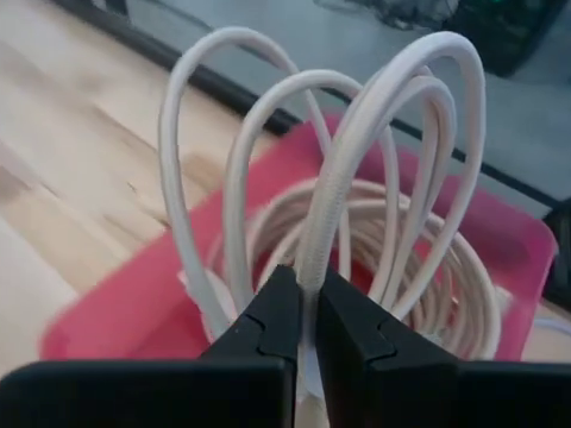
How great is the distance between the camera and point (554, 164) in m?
1.86

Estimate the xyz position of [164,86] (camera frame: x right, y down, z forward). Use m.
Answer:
(-0.130, -0.137, 0.410)

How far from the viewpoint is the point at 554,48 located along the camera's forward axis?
2.59m

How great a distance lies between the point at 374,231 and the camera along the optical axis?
0.25m

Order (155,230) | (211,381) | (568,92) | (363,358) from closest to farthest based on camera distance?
(211,381) < (363,358) < (155,230) < (568,92)

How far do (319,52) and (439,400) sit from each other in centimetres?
250.2

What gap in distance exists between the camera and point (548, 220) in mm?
312

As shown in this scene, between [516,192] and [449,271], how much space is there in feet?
5.66

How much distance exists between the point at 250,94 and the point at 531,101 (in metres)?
2.36

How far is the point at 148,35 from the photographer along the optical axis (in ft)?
1.46

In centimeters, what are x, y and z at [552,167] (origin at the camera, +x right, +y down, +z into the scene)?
(124.4, -21.9, 184.8)

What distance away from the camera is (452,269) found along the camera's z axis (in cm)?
22.5

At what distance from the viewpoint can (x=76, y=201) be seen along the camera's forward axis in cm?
29.6

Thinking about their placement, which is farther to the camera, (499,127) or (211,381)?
(499,127)

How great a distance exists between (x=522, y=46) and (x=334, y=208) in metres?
2.71

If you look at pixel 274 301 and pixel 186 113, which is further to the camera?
pixel 186 113

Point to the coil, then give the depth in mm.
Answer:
(318, 268), 92 mm

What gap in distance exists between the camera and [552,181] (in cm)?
178.1
